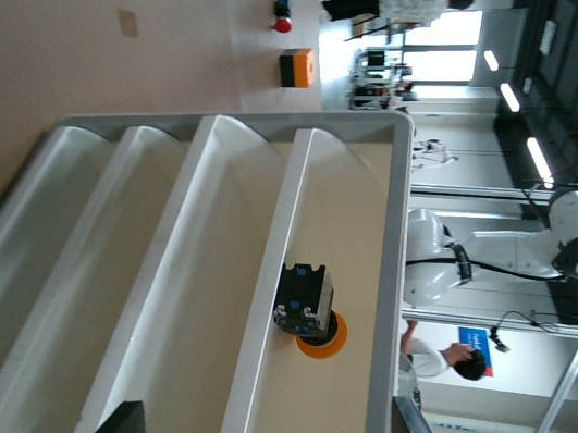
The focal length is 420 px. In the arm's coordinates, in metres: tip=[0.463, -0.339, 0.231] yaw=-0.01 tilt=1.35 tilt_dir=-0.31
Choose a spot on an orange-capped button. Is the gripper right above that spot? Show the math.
Orange-capped button: pixel (311, 316)
Spot straight below the gripper: left of the image
Offset right in the image ≈ 0.071 m
Offset up in the image ≈ 0.001 m
Image right, in the arm's axes = (cos(yaw), sin(yaw)) = (cos(-0.01), sin(-0.01)) = (1.000, -0.010)
Image up, in the arm's axes = (-sin(yaw), cos(yaw)) = (0.010, 1.000)
Move = offset right × image right + offset up × image up = 0.071 × (1.000, -0.010) + 0.001 × (0.010, 1.000) = (0.071, 0.000) m
Target = tip + move = (0.463, -0.339) + (0.071, 0.000) = (0.534, -0.339) m
Distance to move = √(0.071² + 0.000²) = 0.071 m
Lined up (within 0.02 m)? 0.071 ≥ 0.02, so no
